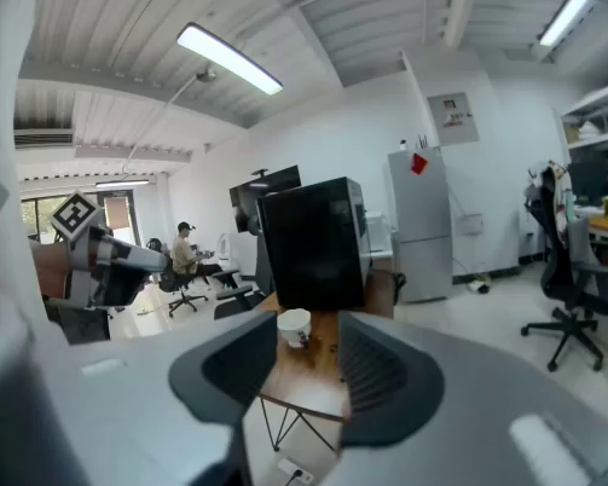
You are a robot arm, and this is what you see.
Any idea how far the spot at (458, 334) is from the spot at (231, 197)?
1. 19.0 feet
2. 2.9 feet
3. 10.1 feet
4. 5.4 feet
3.
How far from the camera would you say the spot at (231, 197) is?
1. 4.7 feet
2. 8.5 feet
2.
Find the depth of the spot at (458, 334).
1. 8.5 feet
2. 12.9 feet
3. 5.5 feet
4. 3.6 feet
4.
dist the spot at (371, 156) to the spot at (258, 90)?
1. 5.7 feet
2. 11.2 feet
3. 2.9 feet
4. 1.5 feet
1.
